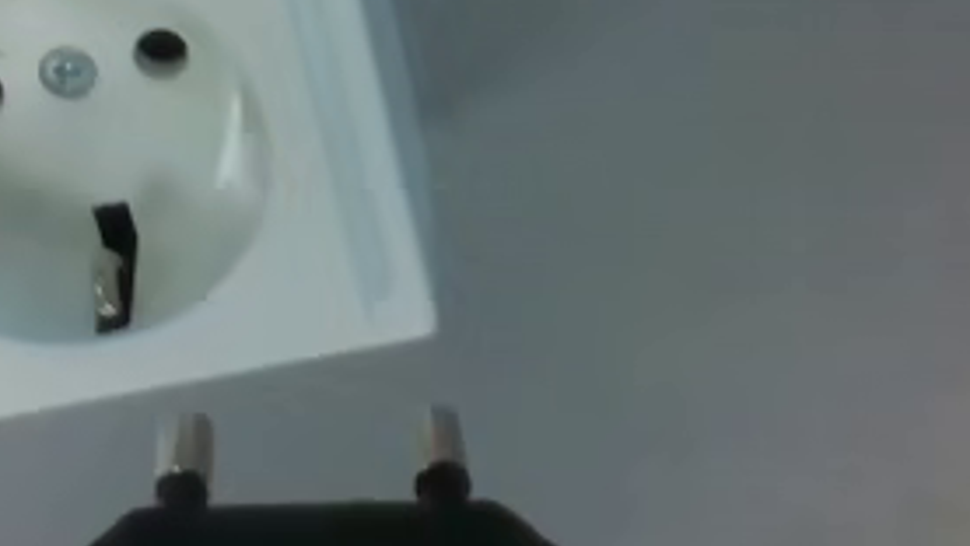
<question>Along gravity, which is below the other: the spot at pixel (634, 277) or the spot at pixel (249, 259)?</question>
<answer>the spot at pixel (634, 277)</answer>
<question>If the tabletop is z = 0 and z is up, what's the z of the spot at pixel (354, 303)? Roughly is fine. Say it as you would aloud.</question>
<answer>five centimetres</answer>
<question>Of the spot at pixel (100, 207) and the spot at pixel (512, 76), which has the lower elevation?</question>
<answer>the spot at pixel (512, 76)</answer>
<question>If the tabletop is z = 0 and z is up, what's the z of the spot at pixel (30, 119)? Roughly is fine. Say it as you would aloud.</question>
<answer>three centimetres</answer>
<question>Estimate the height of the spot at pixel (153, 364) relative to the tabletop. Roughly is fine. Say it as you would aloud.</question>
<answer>five centimetres</answer>
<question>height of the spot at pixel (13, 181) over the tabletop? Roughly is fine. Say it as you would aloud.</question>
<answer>four centimetres</answer>
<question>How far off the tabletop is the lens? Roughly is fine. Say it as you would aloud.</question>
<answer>twenty-two centimetres</answer>
